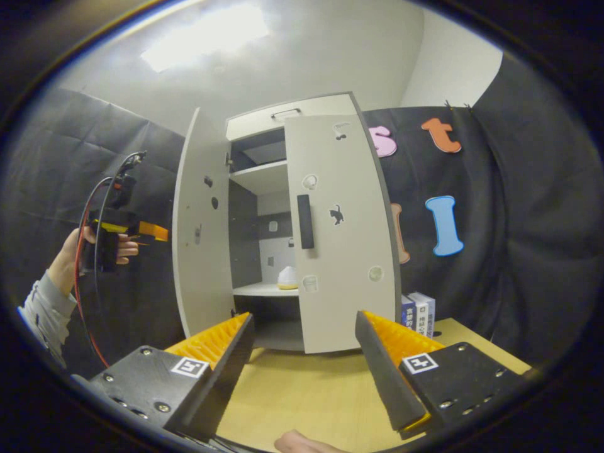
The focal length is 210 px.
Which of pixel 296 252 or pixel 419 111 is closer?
pixel 296 252

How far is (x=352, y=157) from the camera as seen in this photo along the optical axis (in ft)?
1.786

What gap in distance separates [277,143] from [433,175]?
77.0 centimetres

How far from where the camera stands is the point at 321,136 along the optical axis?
22.40 inches

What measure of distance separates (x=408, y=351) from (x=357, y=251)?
0.434 meters

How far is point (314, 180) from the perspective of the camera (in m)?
0.548

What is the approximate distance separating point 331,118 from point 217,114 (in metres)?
2.126

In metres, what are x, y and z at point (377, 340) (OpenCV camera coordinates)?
(0.045, 0.076, 0.094)

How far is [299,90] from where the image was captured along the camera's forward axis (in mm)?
1763

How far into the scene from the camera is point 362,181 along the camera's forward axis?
20.79 inches

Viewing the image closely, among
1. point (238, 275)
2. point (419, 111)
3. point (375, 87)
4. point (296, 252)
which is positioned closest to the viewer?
point (296, 252)

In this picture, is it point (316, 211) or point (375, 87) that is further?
point (375, 87)

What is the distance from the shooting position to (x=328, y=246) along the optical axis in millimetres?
516

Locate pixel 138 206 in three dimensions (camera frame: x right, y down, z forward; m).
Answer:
(-0.941, -0.142, 0.872)

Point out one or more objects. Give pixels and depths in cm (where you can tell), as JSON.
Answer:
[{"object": "pale shoe", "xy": [287, 277], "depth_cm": 60.5}, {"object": "table", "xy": [307, 390]}]

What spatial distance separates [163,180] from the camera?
3.199ft

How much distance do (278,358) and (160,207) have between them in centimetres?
112.1

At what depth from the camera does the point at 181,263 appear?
0.376m
